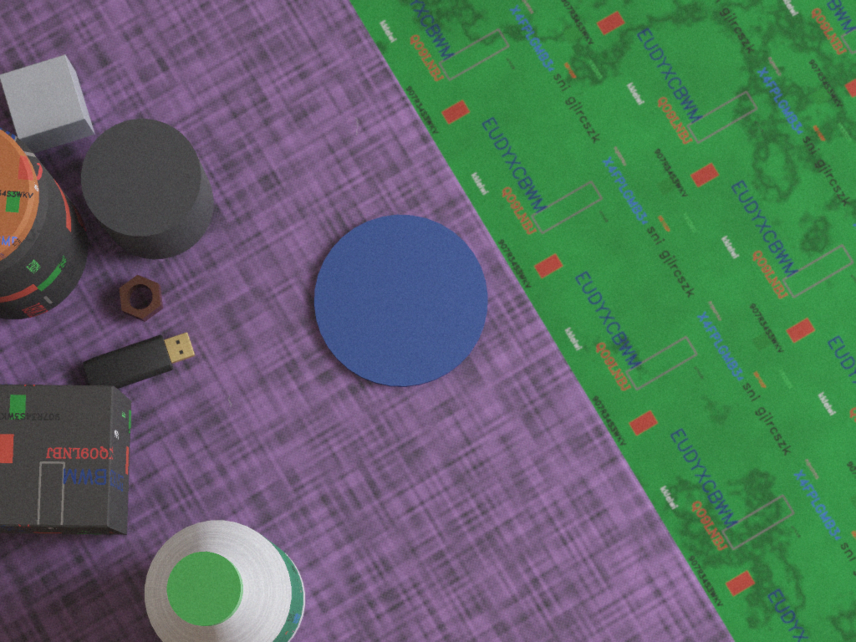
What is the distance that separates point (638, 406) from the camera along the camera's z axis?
1.97m

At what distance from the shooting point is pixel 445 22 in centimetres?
202.1

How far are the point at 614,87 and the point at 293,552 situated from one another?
0.99m

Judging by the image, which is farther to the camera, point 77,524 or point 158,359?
point 158,359

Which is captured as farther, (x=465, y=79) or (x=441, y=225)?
(x=465, y=79)

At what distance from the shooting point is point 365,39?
3.756 feet

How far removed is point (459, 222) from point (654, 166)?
89.3cm

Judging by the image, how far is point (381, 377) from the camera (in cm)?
111.6

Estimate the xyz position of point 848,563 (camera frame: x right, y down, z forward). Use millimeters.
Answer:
(359, 208, 1950)

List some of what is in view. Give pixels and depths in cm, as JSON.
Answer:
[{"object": "coaster", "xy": [400, 300], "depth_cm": 112.1}, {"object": "plug", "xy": [138, 361], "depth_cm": 111.3}]

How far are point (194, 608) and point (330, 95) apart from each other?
1.049 ft

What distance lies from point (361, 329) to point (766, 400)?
35.98 inches

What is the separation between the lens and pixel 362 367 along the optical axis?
1.12 m

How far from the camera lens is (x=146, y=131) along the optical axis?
1.07m

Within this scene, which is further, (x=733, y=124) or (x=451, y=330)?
(x=733, y=124)

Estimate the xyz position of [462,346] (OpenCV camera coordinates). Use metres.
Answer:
(0.017, 0.013, 1.118)

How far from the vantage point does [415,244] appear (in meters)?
1.12

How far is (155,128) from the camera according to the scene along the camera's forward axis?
1.07 meters
